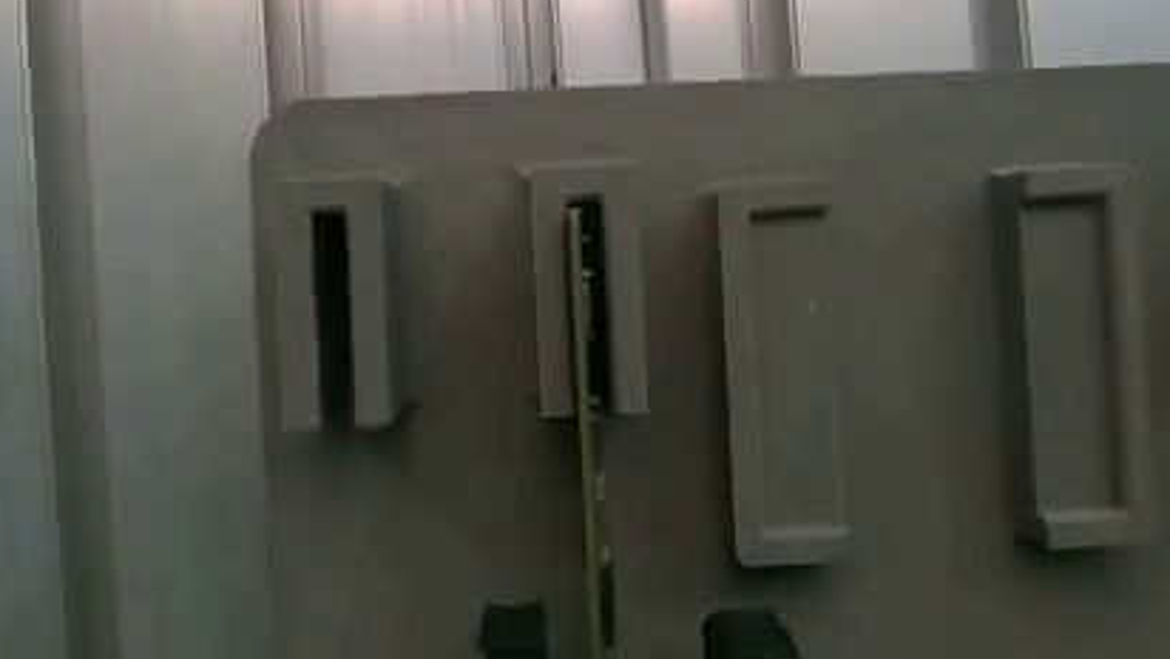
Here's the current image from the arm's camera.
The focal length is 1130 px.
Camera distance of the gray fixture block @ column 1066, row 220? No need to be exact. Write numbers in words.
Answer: Seven inches
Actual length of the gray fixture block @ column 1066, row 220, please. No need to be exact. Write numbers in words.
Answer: Two inches
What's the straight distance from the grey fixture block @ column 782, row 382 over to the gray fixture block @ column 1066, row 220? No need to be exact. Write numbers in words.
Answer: Two inches
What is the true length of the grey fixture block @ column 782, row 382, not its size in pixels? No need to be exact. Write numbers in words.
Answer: Two inches
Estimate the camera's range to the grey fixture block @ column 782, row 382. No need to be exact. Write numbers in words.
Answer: Seven inches
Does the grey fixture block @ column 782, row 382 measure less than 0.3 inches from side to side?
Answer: No
